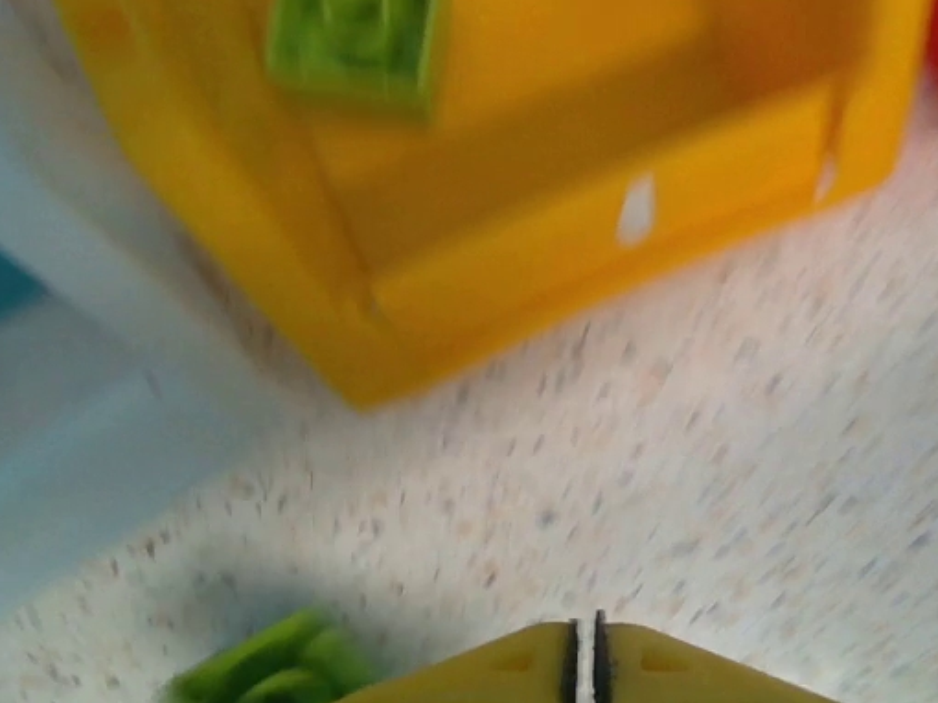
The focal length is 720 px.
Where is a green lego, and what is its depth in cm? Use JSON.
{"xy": [357, 23], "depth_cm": 14.3}
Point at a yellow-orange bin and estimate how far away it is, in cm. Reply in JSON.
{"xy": [596, 232], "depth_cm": 13.2}
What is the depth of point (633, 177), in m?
0.127
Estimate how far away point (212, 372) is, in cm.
12.4
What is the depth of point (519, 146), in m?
0.166
